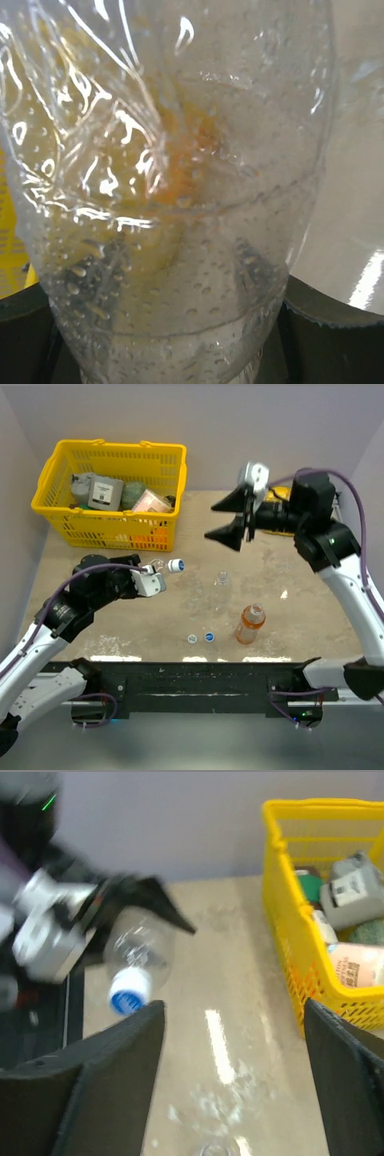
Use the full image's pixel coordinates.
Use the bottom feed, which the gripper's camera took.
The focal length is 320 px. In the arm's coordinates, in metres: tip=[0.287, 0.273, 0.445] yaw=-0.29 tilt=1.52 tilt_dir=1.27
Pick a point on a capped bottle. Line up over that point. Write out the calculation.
Capped bottle: at (139, 959)
Where the gripper would land: (213, 1144)
Error right in the picture ≈ -0.073 m
Error up in the picture ≈ 0.088 m
Picture right, in the arm's axes = (cos(yaw), sin(yaw)) = (cos(-0.29), sin(-0.29)) = (0.958, -0.286)
Picture up, in the arm's axes = (-sin(yaw), cos(yaw)) = (0.286, 0.958)
Move = error right × picture right + error up × picture up = -0.073 × (0.958, -0.286) + 0.088 × (0.286, 0.958) = (-0.045, 0.105) m
Goal = tip + move = (0.287, 0.273) + (-0.045, 0.105) = (0.242, 0.378) m
Distance to move = √((-0.045)² + 0.105²) = 0.114 m
Lined up before moving (within 0.02 m)? 0.114 ≥ 0.02, so no
